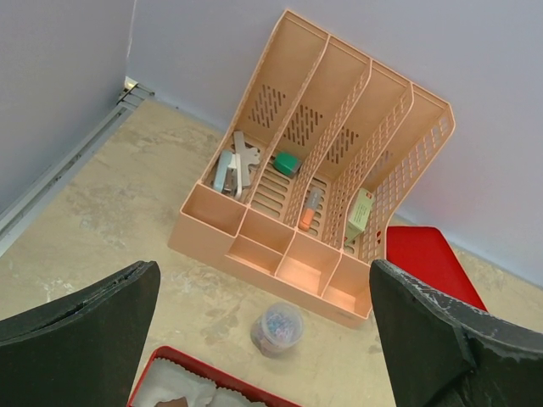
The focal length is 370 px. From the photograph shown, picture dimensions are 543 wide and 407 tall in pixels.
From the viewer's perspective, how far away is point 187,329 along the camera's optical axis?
1.588 feet

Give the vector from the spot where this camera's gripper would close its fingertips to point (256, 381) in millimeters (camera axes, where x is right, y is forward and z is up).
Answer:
(-16, 329, -208)

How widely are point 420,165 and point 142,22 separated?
1.828 ft

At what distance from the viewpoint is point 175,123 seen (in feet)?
2.377

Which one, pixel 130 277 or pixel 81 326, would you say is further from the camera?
pixel 130 277

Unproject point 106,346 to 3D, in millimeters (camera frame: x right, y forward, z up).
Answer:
(-47, 104, -41)

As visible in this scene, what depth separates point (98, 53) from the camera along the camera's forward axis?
60.5 cm

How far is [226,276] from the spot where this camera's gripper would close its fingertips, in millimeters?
422

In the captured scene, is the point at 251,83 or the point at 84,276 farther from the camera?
the point at 251,83

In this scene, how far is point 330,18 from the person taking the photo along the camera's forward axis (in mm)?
587

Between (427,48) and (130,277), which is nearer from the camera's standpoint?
(130,277)

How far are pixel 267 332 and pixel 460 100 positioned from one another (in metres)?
0.512

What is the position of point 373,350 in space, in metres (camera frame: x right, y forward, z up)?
(0.165, 0.577, -0.237)

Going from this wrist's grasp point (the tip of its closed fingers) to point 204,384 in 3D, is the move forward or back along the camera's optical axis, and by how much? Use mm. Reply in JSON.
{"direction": "forward", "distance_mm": 283}

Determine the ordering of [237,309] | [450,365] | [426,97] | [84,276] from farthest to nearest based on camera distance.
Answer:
1. [426,97]
2. [237,309]
3. [84,276]
4. [450,365]

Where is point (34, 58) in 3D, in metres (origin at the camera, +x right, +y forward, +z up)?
(-0.294, 0.459, 0.179)

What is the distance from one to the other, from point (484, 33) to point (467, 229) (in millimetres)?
450

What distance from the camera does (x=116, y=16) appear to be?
2.004 feet

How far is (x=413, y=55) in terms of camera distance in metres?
0.598

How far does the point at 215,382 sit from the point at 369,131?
1.644 feet

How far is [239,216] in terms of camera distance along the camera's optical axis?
553 mm

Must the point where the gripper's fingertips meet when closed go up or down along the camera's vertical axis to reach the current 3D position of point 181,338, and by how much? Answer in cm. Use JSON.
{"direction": "down", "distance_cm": 14.9}

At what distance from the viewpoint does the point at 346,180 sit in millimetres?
724

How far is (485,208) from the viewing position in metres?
0.783

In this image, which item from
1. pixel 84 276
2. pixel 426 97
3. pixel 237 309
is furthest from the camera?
pixel 426 97

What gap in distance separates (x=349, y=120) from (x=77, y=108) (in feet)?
1.552

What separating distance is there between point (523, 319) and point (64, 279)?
89.0 centimetres
